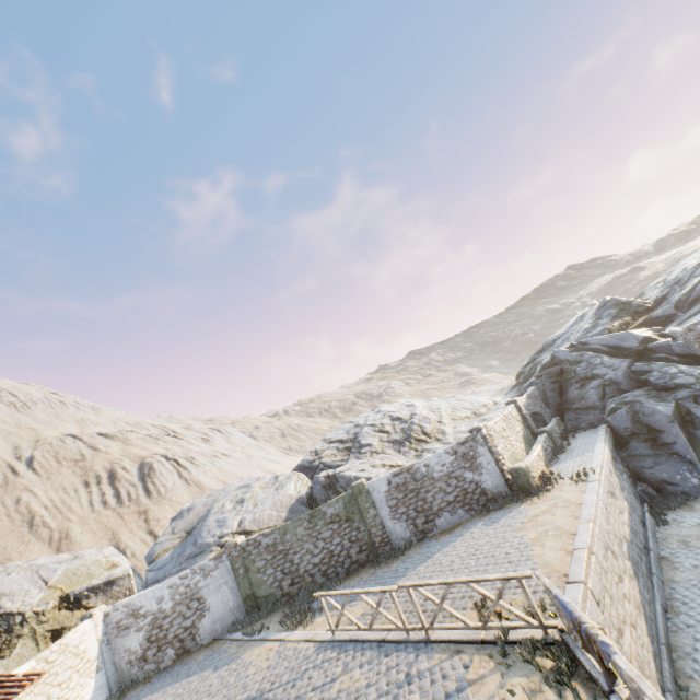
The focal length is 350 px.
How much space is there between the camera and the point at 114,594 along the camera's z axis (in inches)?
631

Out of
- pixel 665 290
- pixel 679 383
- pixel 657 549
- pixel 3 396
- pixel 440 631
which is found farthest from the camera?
pixel 3 396

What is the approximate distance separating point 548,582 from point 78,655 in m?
17.0

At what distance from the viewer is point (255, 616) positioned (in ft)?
48.2

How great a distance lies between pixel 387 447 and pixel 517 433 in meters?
8.02

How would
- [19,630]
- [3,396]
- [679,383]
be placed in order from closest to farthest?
1. [19,630]
2. [679,383]
3. [3,396]

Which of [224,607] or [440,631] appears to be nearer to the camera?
[440,631]

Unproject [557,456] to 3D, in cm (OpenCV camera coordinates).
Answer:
(997, 513, 1684)

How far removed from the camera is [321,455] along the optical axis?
24.8 metres

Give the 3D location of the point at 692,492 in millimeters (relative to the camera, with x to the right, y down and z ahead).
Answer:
(14764, 6146, 15070)

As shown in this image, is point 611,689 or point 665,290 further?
point 665,290

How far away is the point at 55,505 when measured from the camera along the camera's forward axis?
36.8 m

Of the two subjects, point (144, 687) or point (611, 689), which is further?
point (144, 687)

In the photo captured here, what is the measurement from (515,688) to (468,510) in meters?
9.18

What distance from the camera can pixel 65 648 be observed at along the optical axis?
12891 millimetres

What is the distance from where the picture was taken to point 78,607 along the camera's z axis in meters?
15.4

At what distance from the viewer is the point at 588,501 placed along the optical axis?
1117cm

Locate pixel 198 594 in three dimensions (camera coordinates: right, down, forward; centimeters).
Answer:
(-659, 1063, 1523)

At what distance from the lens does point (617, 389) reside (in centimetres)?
1862

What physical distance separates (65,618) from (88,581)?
2.84 meters

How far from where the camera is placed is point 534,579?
28.9ft

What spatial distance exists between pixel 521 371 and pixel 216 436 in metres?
66.6

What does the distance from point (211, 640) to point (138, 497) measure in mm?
29954
